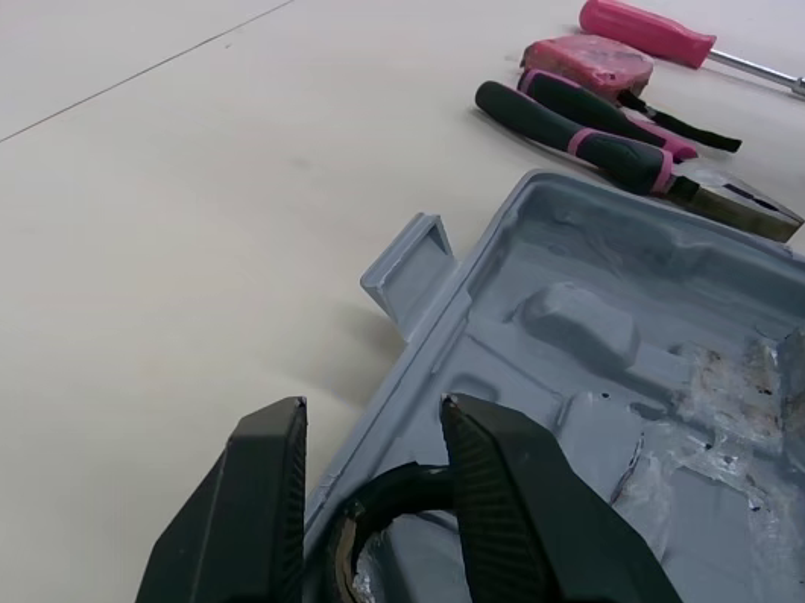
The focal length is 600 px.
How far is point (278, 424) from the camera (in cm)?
8.6
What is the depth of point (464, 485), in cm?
8.9
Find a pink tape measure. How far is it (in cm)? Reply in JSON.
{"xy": [585, 64], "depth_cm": 32.0}
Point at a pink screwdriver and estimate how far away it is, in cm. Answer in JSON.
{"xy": [650, 31], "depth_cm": 38.3}
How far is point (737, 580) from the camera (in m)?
0.129
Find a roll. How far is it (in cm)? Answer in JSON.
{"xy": [400, 594], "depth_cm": 12.0}
